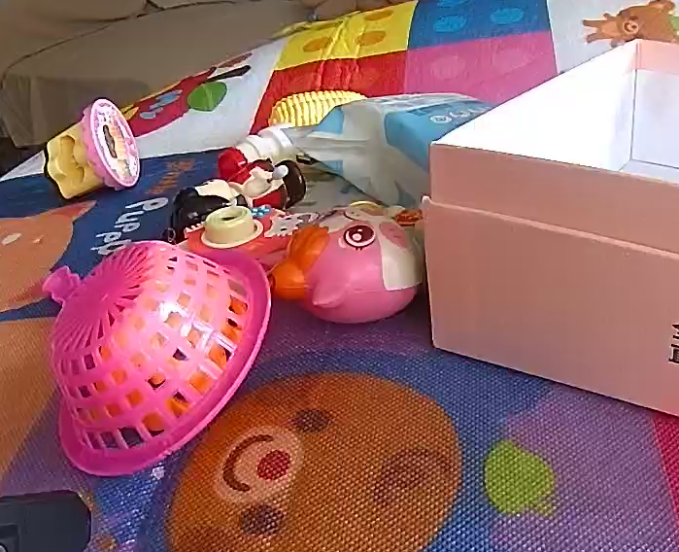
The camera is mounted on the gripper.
Q1. closer one? the strainer at <157, 361> / the spot at pixel <264, 21>
A1. The strainer at <157, 361>

Q2. Does the spot at pixel <353, 234> or the spot at pixel <528, 289> sit farther from the camera?
A2. The spot at pixel <353, 234>

Q3. Compare the depth of the spot at pixel <282, 490> and the spot at pixel <189, 37>; which is closer to the camera?
A3. The spot at pixel <282, 490>

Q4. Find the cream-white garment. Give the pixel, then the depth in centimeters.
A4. Not in frame

